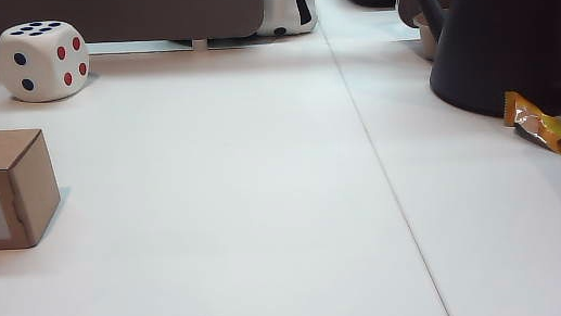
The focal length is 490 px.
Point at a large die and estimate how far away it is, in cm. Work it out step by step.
Location: (40, 55)
Edge pixels: (41, 21), (41, 101)
Size in the image = 101 - 21 = 80 px
True size ≈ 10.2 cm
Depth = focal length * true size / size in the image = 490 * 10.2 / 80 = 62.5 cm
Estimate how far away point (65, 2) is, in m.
0.707
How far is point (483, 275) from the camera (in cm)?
31.9
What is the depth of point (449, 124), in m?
0.508
